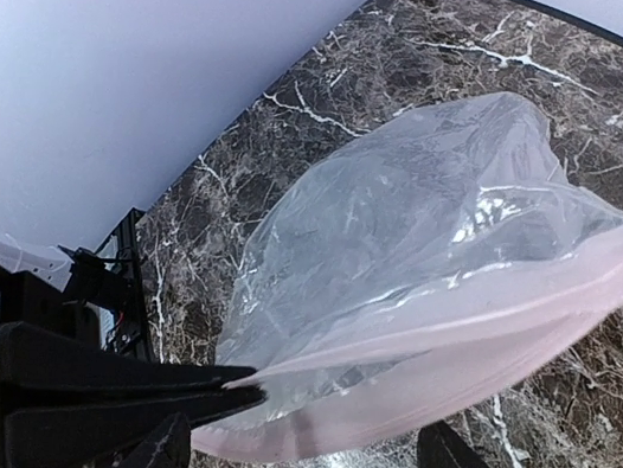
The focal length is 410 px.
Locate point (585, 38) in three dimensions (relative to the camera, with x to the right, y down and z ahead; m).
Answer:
(0.317, -0.224, 0.357)

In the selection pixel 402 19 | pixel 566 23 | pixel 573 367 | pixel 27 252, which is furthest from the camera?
pixel 402 19

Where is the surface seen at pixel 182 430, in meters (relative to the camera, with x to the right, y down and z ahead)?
(-0.032, 0.049, 0.090)

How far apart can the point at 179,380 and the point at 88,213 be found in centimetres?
74.6

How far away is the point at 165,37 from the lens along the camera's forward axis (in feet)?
1.950

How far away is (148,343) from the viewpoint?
0.555 m

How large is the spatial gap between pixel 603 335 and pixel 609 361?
21mm

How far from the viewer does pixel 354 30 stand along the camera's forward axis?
0.613 meters

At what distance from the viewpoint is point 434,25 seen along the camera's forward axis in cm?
51.0

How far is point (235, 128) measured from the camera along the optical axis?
26.65 inches

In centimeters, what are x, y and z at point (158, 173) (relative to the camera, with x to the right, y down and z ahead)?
(-29.8, -11.7, 74.6)

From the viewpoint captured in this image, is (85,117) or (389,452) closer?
(389,452)

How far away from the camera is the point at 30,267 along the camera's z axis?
0.431 m

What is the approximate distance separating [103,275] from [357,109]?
1.470 feet

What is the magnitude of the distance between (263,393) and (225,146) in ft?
1.938

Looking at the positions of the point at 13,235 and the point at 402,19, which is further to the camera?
the point at 13,235

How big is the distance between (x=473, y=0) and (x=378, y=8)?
6.84 inches

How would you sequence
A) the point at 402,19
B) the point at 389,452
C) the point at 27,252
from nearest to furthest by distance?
1. the point at 389,452
2. the point at 27,252
3. the point at 402,19

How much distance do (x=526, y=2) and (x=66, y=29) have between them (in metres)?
0.682

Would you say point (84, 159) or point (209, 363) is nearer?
point (209, 363)

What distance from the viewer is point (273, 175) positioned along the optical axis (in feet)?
1.824

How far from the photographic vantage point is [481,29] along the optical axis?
0.456 metres

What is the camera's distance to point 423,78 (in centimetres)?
47.5
